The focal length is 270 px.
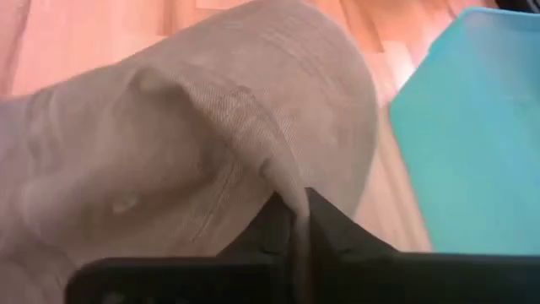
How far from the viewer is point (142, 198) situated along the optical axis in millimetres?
114

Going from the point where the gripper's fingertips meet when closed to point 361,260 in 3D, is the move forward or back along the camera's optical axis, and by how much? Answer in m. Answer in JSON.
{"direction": "back", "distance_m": 0.056}

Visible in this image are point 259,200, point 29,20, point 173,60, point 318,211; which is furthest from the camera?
point 29,20

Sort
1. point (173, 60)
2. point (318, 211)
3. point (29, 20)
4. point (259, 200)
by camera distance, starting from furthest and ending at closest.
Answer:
point (29, 20) > point (173, 60) > point (259, 200) > point (318, 211)

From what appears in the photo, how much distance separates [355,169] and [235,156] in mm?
68

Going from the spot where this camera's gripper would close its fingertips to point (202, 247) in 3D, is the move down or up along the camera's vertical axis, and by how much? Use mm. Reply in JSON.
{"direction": "down", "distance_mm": 19}

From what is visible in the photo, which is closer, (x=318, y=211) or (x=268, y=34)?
(x=318, y=211)

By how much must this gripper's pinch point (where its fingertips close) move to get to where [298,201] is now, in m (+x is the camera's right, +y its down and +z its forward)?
(-0.001, -0.002, -0.017)

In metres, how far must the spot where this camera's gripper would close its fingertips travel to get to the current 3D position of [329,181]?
0.030

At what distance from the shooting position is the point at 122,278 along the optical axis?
0.035 meters

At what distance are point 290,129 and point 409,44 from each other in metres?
0.159

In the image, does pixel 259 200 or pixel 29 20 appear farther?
pixel 29 20

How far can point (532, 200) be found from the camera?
0.329 feet

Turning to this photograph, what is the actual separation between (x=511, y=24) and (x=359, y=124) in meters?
0.101

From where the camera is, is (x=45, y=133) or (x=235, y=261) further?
(x=45, y=133)

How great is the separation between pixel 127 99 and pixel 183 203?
2.11 inches

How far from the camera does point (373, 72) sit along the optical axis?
0.650ft

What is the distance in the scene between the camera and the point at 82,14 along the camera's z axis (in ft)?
0.528

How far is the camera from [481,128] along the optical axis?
4.64 inches

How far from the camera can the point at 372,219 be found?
15.6 centimetres

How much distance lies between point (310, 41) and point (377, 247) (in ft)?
0.386

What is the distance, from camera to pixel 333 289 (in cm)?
6.3

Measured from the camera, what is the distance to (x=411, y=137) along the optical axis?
16.2 cm

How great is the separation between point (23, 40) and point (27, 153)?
7.4cm

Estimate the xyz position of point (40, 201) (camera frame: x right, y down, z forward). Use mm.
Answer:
(-90, 19, 107)

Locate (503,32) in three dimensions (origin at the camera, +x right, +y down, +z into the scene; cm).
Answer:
(13.1, -6.8, 15.2)

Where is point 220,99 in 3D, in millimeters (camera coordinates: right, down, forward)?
(-20, -23, 115)
